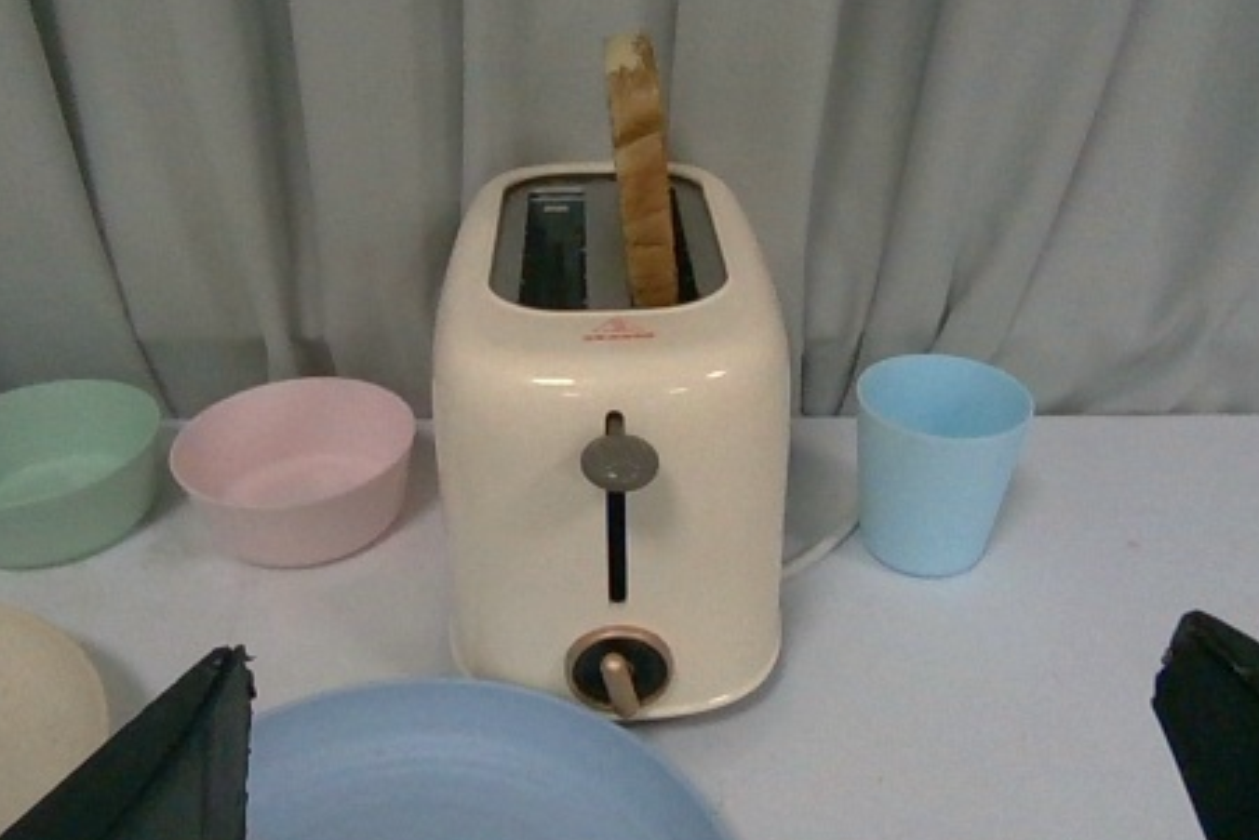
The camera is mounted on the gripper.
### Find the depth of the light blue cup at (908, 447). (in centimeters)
~47.5cm

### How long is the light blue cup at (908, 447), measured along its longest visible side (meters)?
~0.103m

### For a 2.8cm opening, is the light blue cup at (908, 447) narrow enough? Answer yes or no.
no

